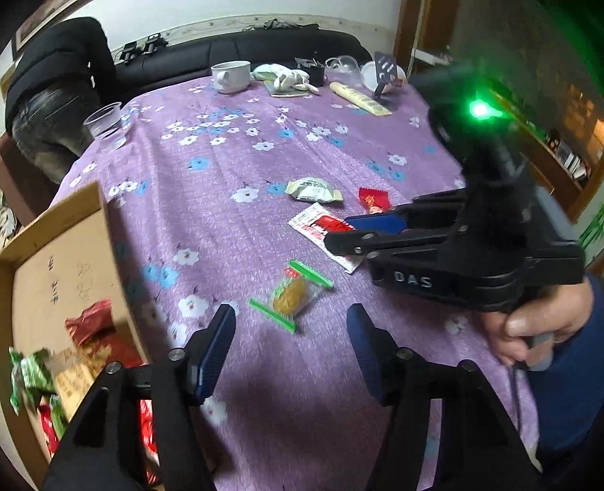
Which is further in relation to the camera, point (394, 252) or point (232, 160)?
point (232, 160)

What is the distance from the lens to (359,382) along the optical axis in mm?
128

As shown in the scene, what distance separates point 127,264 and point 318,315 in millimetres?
165

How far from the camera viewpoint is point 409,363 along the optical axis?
0.222 ft

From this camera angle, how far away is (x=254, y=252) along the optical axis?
18.2 cm

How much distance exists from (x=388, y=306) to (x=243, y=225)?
0.14 metres

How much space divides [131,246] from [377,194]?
23.7 cm

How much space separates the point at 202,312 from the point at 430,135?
1.424ft

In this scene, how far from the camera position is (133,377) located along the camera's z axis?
0.06m

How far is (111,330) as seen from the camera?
11.4 centimetres

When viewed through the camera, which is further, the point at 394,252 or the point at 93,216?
the point at 93,216

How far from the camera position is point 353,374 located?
0.430 feet

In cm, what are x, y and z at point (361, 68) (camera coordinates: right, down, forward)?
(16.4, -41.9, 40.4)

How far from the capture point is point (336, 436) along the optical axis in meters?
0.11

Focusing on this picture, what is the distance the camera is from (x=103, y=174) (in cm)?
23.3

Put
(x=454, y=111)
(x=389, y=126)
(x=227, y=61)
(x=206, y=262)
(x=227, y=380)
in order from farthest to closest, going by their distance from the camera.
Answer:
(x=227, y=61) → (x=389, y=126) → (x=206, y=262) → (x=227, y=380) → (x=454, y=111)

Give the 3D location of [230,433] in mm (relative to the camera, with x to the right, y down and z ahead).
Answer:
(-37, 112, 104)

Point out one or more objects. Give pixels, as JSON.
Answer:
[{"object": "open brown cardboard box", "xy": [64, 264]}]
